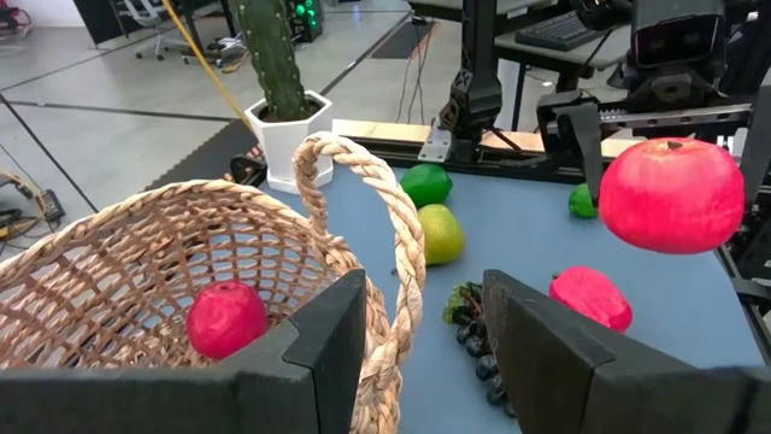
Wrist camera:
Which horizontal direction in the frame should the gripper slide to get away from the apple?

left

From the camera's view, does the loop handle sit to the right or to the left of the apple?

left

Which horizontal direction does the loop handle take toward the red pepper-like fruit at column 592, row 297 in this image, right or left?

right

